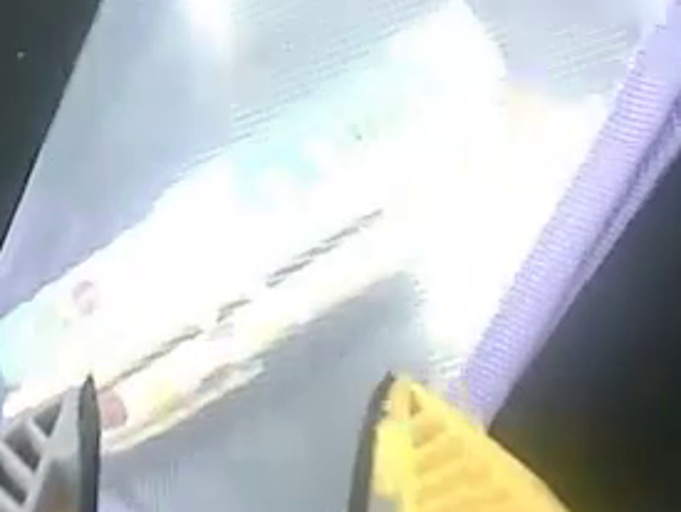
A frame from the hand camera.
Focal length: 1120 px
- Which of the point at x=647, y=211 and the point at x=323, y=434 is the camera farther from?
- the point at x=647, y=211
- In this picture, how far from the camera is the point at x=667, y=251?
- 31.5 cm
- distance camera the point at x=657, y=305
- 30.4 cm
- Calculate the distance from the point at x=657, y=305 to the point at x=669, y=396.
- 2.9 cm
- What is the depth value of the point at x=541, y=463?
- 27.6 cm
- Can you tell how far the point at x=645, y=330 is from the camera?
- 29.9 cm
